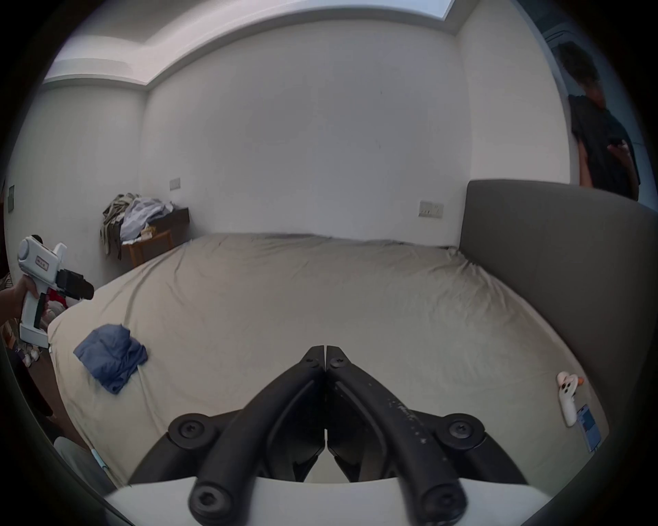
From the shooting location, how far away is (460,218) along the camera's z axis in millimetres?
1131

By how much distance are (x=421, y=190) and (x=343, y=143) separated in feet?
1.938

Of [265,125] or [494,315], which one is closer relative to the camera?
[494,315]

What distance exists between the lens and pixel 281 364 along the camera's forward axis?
36.5cm

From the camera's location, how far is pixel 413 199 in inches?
45.47

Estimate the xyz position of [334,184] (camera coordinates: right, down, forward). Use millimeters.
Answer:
(37, -518, 1207)

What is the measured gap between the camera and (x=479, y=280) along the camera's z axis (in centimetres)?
72.7

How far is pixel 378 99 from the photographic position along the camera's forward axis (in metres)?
0.943

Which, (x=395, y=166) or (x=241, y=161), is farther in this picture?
(x=241, y=161)

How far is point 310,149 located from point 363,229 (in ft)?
2.147

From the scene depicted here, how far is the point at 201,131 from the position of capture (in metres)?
1.159

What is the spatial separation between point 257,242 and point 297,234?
297mm

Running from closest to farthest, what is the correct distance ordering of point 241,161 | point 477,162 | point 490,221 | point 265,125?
point 490,221 → point 477,162 → point 265,125 → point 241,161

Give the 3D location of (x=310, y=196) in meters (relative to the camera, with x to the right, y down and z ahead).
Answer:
(-0.126, -0.456, 1.256)

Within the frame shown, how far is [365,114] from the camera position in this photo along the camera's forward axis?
100.1 centimetres

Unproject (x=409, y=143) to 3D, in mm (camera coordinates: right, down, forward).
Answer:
(516, -770, 1029)

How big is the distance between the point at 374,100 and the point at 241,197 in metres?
1.169

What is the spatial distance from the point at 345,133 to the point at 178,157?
1521 mm

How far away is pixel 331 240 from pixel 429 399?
1065mm

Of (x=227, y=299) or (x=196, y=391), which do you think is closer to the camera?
(x=196, y=391)

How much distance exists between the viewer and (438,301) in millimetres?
594

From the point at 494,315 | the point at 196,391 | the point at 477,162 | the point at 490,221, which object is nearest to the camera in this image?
the point at 196,391

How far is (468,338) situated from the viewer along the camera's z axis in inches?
16.23
